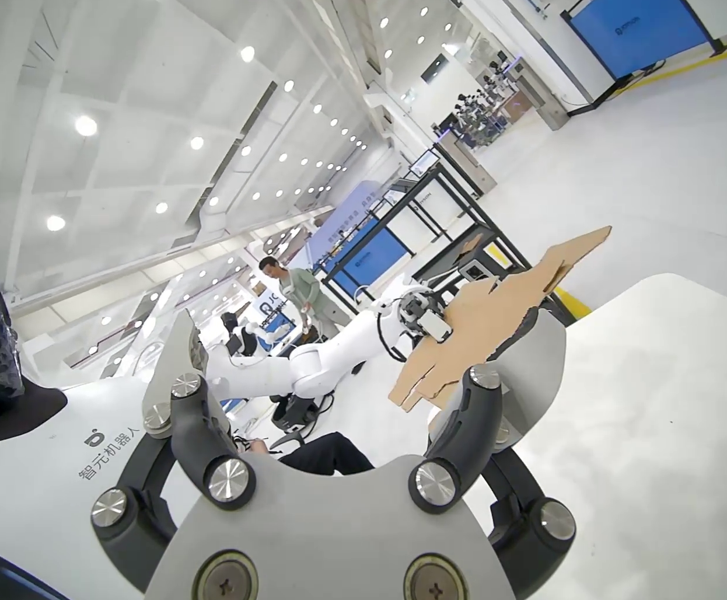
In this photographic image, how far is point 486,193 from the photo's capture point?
383.9cm

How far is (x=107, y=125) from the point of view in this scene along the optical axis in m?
2.43

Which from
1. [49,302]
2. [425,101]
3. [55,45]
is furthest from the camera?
[425,101]

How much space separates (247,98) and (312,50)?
4.356 feet

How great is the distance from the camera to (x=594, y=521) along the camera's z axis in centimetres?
35.4

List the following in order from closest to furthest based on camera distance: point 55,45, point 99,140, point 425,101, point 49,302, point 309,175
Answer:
point 55,45 → point 99,140 → point 49,302 → point 425,101 → point 309,175

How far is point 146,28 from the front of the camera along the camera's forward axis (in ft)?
6.82

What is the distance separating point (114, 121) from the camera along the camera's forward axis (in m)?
2.45

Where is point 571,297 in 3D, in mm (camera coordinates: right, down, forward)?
(1128, -16, 1530)

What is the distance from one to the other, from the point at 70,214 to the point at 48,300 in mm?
1137

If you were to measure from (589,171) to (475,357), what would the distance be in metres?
2.93

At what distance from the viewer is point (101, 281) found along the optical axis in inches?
136.95

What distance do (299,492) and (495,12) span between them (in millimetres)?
5190

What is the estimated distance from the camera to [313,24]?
11.538ft

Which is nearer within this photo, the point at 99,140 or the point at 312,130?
the point at 99,140

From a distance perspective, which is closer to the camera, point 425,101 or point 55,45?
point 55,45

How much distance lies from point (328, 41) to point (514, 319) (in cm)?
552.4

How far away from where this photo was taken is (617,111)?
2582 mm

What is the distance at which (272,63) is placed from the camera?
3.52 meters

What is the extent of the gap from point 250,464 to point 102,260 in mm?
5054

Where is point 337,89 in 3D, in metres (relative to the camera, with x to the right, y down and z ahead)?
(-0.519, -3.978, 4.909)

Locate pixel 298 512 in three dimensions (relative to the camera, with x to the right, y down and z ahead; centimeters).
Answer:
(-1.4, 4.4, 5.7)

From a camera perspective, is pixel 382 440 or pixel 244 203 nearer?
pixel 382 440
